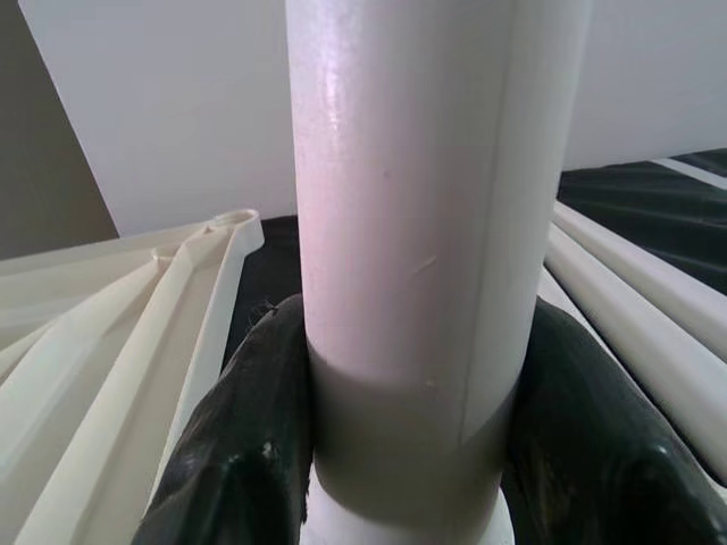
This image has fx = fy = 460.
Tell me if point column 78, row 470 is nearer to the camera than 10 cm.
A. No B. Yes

A

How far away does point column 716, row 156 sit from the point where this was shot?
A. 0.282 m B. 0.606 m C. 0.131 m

B

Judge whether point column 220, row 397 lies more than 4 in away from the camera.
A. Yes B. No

B

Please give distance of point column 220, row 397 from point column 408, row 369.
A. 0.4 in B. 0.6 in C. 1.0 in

C

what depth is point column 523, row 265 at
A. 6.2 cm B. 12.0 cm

A

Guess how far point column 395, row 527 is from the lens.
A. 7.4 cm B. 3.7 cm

A

